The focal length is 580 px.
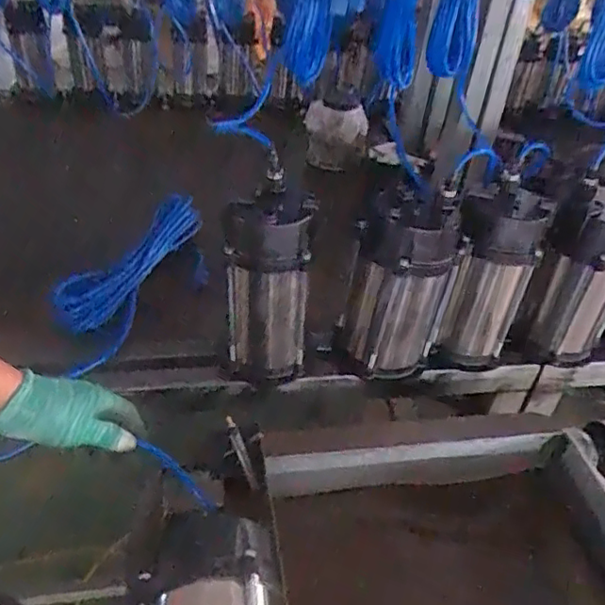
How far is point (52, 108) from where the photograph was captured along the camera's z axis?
1.43 meters

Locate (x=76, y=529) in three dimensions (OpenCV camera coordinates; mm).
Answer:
(-454, 456, 1170)

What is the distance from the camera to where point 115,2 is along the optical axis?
1.31 metres

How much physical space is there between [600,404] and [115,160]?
1.63m

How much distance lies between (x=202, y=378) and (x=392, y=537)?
1.108ft

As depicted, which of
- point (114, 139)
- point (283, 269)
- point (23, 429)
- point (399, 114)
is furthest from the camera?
point (114, 139)

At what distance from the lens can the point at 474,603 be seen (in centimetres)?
74.3

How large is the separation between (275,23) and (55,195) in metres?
0.69

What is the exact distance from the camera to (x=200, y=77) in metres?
1.42

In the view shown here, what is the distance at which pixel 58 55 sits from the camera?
1384mm

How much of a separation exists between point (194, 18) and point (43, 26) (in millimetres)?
392

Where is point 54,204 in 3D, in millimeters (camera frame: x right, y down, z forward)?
(-623, -245, 1460)

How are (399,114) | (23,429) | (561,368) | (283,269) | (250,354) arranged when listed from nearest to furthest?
(23,429) < (283,269) < (250,354) < (561,368) < (399,114)

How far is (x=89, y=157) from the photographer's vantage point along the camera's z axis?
4.960ft

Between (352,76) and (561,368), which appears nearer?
(561,368)

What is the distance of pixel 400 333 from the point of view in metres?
0.76

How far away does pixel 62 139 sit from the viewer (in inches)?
57.88

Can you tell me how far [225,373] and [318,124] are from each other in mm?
695

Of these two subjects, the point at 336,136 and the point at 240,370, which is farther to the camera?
the point at 336,136

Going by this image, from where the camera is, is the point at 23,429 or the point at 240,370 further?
the point at 240,370

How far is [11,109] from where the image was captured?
4.623 ft

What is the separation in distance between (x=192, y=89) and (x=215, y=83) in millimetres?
86

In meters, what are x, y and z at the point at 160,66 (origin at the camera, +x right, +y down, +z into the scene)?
(-0.332, -0.553, 1.362)
